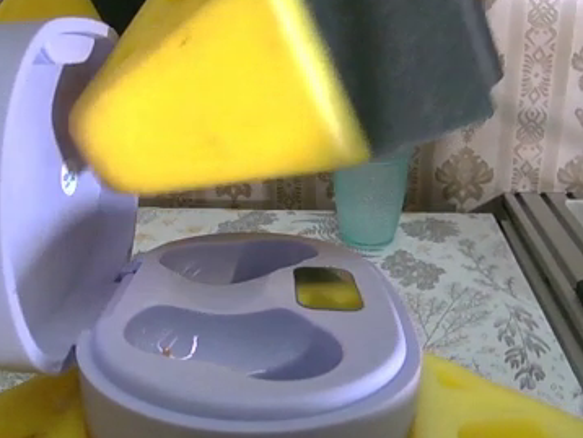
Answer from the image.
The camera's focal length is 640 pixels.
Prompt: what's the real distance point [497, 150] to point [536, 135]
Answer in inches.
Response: Around 1.8 inches.

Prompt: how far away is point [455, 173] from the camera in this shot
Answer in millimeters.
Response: About 775 millimeters.

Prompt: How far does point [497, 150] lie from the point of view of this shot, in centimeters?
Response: Around 76.0 centimeters.

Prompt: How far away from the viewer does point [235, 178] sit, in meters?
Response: Depth: 0.090 meters.

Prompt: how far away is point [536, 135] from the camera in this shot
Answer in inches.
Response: It's about 29.5 inches away.

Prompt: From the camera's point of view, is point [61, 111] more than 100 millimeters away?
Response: No

